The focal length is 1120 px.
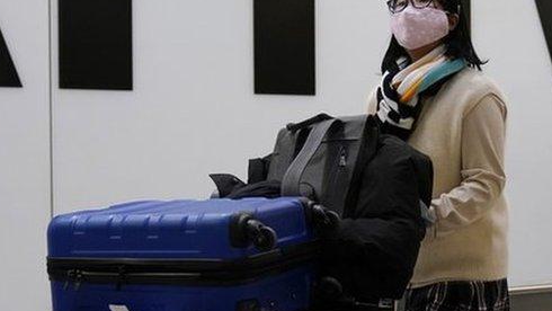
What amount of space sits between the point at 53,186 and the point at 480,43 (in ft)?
7.46

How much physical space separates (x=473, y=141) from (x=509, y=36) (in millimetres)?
3054

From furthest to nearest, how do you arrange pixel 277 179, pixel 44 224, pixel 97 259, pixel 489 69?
pixel 489 69 → pixel 44 224 → pixel 277 179 → pixel 97 259

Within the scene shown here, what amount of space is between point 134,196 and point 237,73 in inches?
27.1

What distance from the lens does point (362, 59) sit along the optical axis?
5123mm

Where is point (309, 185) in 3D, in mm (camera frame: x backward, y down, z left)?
(-2154, 57, -64)

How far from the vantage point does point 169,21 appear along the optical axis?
4604mm

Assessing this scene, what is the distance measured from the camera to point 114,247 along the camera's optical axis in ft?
6.39

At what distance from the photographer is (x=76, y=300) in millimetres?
2011

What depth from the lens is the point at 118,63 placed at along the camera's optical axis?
177 inches

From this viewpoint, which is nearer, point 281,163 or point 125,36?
point 281,163

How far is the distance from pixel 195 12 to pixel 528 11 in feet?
6.24

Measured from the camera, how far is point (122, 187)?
177 inches

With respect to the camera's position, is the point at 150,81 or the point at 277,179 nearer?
the point at 277,179

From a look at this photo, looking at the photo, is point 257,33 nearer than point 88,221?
No

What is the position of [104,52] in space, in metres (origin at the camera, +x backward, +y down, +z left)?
(-4.46, -0.40, 0.67)

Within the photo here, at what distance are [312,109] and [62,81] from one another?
1153 millimetres

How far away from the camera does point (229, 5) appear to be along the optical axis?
4.74m

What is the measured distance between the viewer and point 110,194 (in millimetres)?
4471

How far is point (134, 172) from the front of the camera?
14.8 feet

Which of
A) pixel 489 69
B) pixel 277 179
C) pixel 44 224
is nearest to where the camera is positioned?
pixel 277 179

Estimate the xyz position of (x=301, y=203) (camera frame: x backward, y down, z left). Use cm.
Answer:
(-200, 9, -5)

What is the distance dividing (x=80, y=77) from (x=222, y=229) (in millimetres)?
2701
